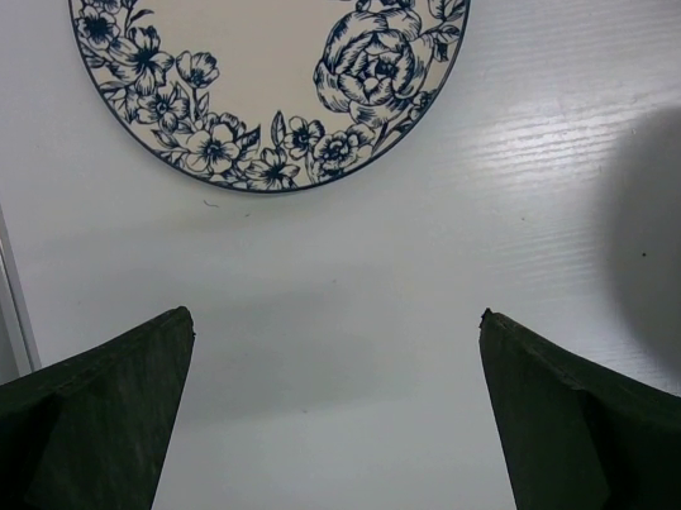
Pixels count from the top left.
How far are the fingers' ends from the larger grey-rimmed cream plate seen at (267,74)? About 18.9cm.
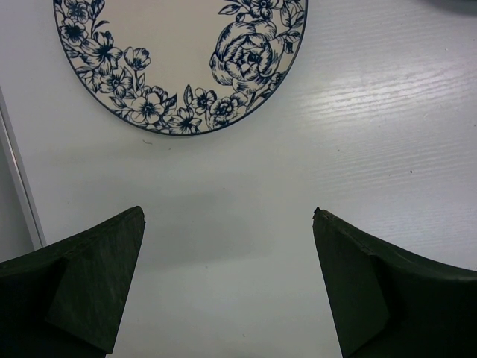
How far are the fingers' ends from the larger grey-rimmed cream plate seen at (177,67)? About 17.9cm.
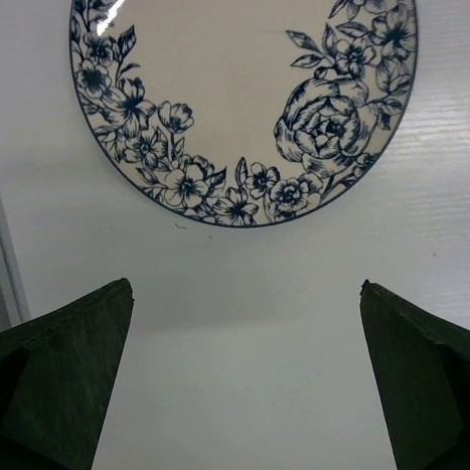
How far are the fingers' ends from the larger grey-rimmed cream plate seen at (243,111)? About 16.0cm.
